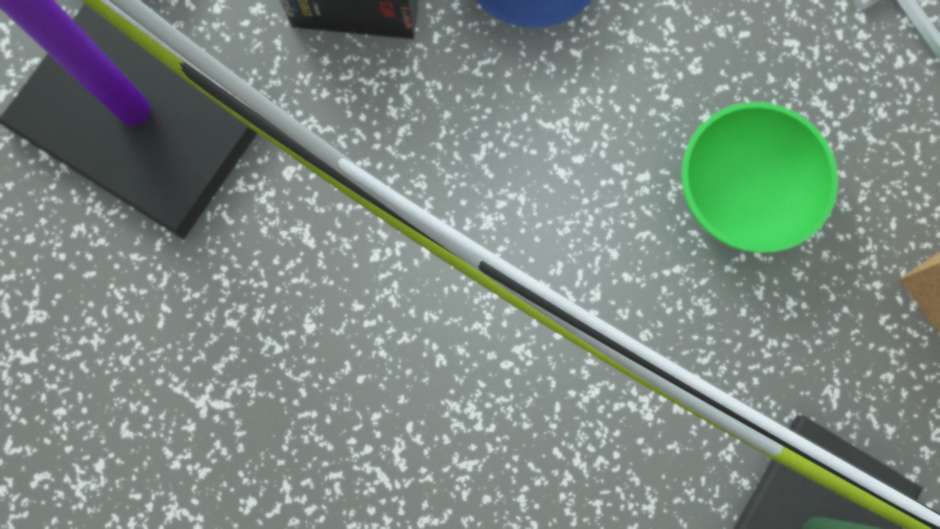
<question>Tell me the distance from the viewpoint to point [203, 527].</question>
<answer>51.1cm</answer>
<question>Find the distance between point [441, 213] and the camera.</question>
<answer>54.3cm</answer>
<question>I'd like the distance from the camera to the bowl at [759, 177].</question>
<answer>54.1cm</answer>
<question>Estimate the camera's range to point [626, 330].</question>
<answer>53.0cm</answer>
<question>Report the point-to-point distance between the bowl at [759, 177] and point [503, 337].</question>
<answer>16.9cm</answer>
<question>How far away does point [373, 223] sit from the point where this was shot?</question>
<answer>54.2cm</answer>
